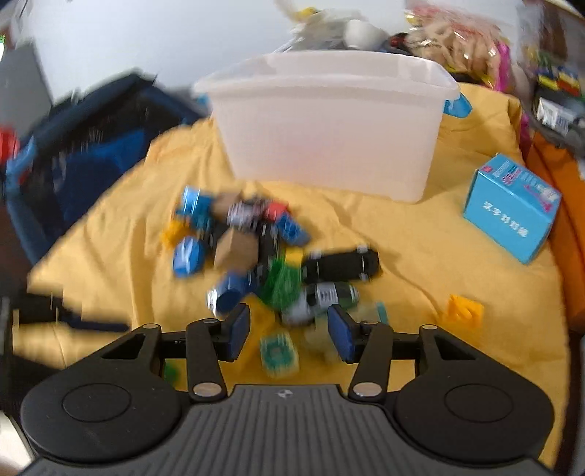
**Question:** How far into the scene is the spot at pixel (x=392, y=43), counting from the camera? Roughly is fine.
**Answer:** 42 cm.

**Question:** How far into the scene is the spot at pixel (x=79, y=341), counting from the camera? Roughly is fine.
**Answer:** 20 cm.

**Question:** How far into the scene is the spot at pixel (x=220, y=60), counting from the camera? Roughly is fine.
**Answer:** 75 cm.

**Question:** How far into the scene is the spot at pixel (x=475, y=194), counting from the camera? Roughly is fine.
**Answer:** 23 cm.

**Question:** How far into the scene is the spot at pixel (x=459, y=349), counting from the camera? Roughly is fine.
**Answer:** 7 cm.

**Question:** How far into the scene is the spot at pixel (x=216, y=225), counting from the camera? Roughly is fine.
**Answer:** 27 cm.

